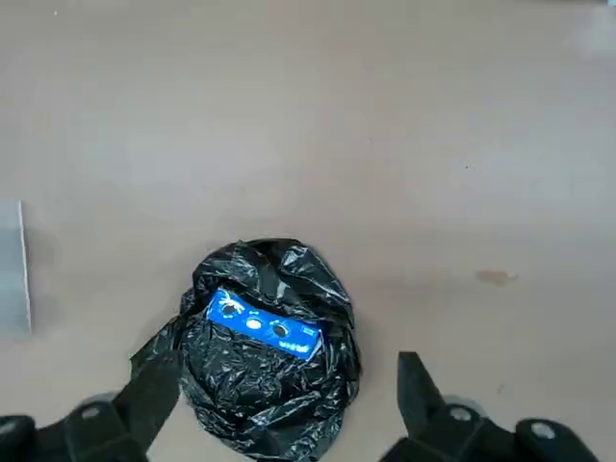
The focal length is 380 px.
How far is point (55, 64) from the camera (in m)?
0.603
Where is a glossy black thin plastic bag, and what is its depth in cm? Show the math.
Location: (274, 404)
Opposite edges: (209, 432), (327, 266)
Size in pixels = √((327 − 209)² + (432 − 266)²) = 204 px
Physical size ≈ 35.2 cm
Depth = focal length × physical size ÷ size in pixels = 380 × 35.2 ÷ 204 = 65.6 cm
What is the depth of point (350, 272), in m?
0.637
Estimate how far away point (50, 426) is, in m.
0.098
